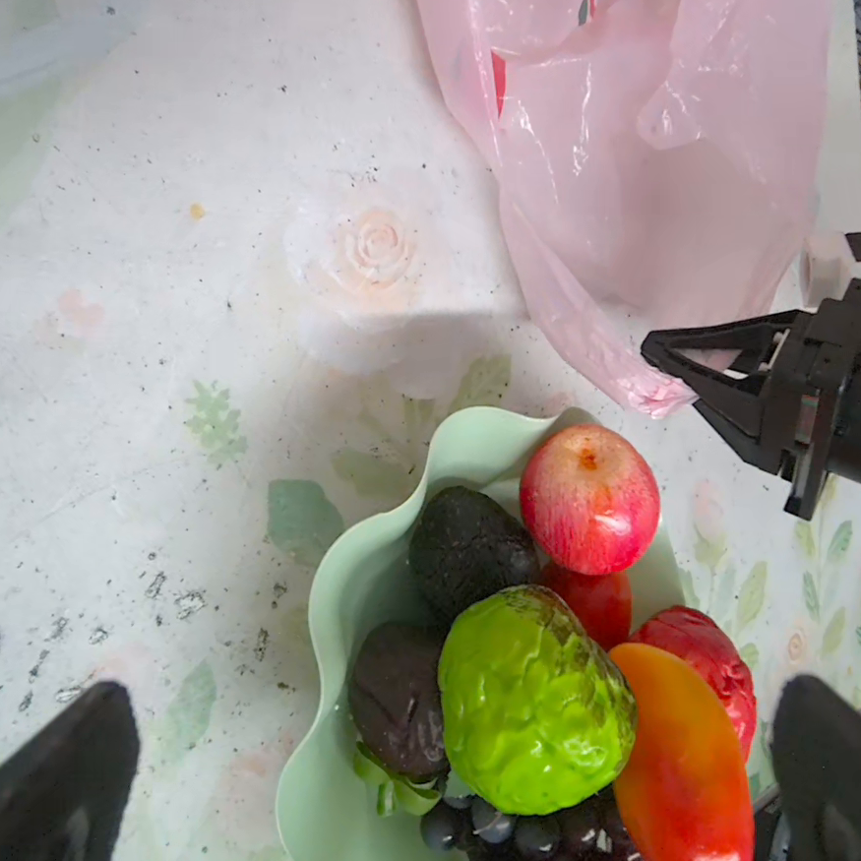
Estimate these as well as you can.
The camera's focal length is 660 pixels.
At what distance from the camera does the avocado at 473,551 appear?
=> The avocado at 473,551 lies at roughly 29.0 cm from the camera.
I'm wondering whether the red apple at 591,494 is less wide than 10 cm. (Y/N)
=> Y.
